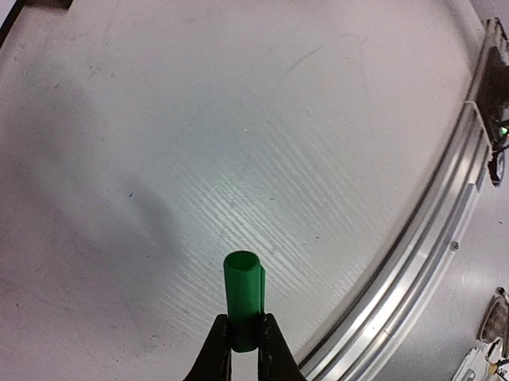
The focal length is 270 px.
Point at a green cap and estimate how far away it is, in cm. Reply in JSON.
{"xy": [244, 273], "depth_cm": 7.5}
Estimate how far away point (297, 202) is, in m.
0.174
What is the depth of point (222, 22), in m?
0.151
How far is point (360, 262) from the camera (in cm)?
19.9
